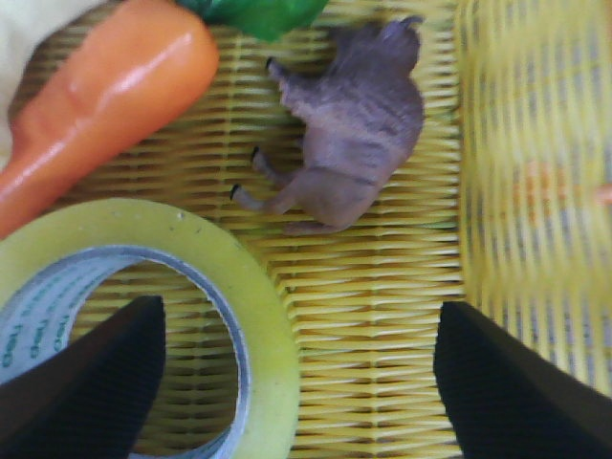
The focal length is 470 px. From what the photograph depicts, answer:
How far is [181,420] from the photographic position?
187mm

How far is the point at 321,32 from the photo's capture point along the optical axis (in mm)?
202

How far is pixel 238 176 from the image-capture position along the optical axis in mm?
197

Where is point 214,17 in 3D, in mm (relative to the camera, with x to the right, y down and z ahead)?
(-34, -78, 184)

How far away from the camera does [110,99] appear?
0.546ft

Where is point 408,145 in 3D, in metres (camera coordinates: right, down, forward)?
(0.040, -0.027, 0.177)

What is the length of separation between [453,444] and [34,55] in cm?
22.2

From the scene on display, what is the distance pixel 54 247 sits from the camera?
0.497 ft

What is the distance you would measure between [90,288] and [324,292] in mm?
92

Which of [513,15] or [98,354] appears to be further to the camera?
[513,15]

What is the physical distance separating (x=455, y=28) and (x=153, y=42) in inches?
4.93

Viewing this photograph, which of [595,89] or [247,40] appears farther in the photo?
[247,40]

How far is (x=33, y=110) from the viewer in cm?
17.0

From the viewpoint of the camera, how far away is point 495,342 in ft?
0.303

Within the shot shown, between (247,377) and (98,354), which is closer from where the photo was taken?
(98,354)

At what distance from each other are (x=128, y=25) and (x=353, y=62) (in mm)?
81

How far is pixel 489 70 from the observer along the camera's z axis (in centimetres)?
18.7

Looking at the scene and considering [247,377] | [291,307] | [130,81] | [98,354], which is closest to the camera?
[98,354]

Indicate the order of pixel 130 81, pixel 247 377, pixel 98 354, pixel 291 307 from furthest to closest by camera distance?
pixel 291 307
pixel 130 81
pixel 247 377
pixel 98 354

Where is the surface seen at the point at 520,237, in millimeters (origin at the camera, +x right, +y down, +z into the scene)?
(78, 7, 169)

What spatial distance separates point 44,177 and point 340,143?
108mm

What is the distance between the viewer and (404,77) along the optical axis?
0.577ft

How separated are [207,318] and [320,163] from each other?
3.07 inches
